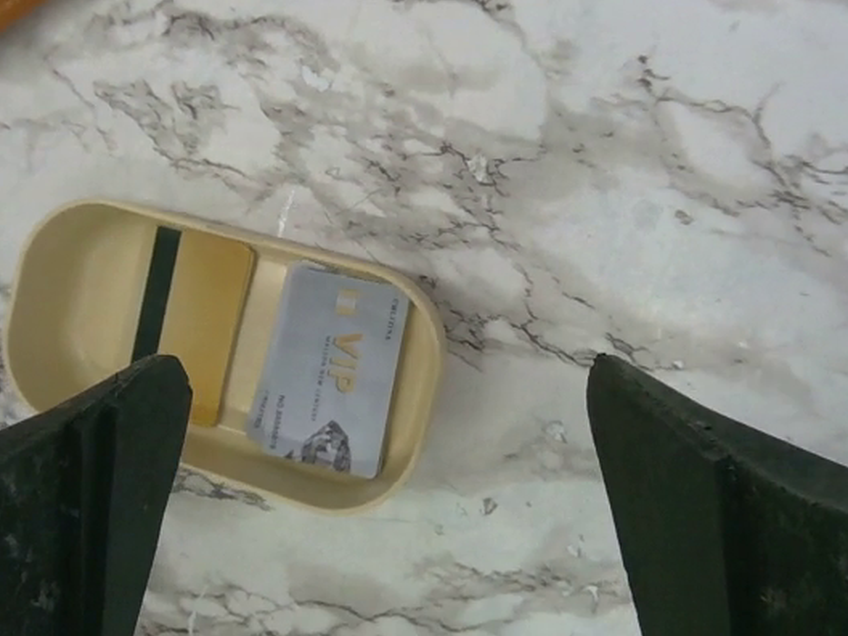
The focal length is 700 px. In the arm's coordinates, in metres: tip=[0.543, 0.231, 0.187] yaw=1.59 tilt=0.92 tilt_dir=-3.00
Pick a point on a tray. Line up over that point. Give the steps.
Tray: pixel (426, 375)
Going straight down, the gripper lands at: (459, 335)
Offset right in the picture: about -0.013 m
Offset up in the picture: about -0.017 m
Picture right, in the arm's axes = (cos(yaw), sin(yaw)) = (cos(1.59), sin(1.59)) = (-0.019, 1.000)
Picture up, in the arm's axes = (-sin(yaw), cos(yaw)) = (-1.000, -0.019)
Move = offset right * picture right + offset up * picture up = -0.013 * (-0.019, 1.000) + (-0.017) * (-1.000, -0.019) = (0.017, -0.013) m
Goal = tip + move = (0.543, 0.231) + (0.017, -0.013) = (0.560, 0.218) m
Distance to move = sqrt(0.017^2 + (-0.013)^2) = 0.021 m
Lined up before the move (within 0.02 m)? 0.021 >= 0.02, so no
